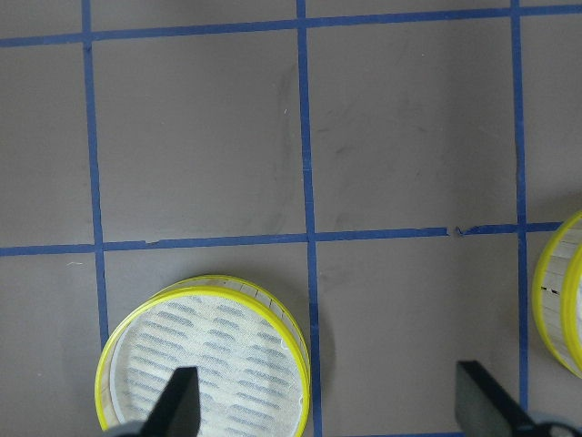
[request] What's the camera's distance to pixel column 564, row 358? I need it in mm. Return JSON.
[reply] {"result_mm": 458}
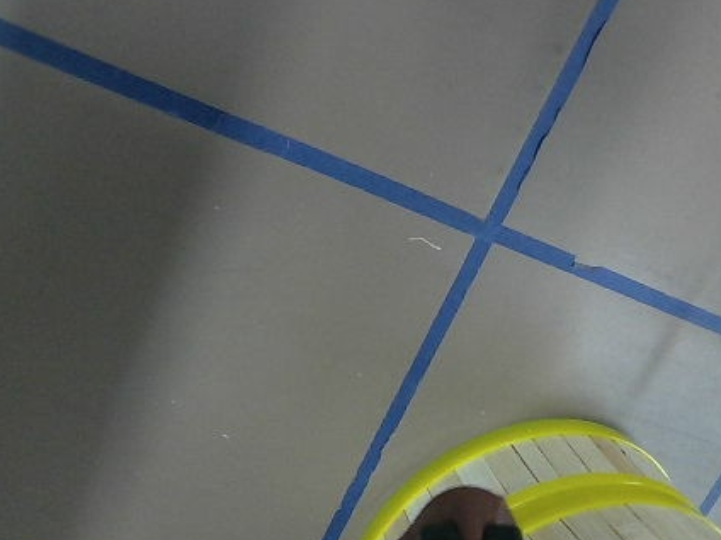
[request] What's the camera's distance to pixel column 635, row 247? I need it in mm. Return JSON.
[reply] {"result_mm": 419}
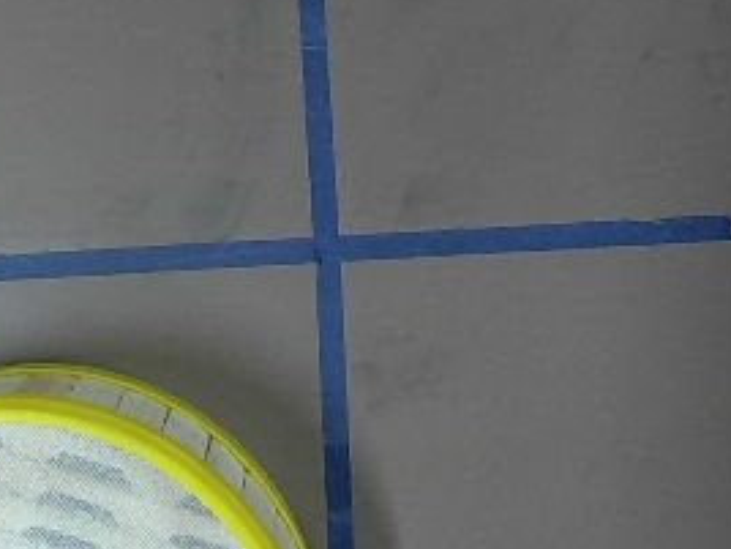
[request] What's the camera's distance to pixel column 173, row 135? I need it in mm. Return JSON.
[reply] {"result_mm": 477}
